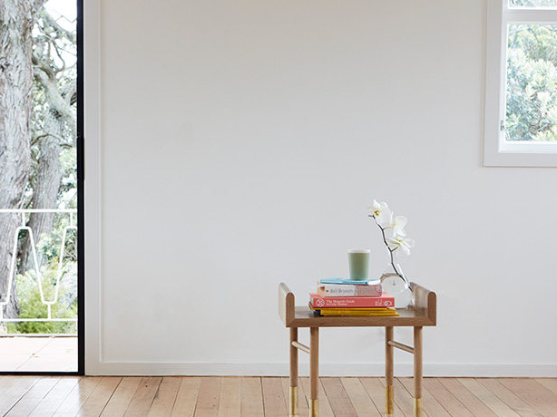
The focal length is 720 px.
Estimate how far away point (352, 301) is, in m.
2.588
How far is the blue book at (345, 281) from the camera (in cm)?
261.3
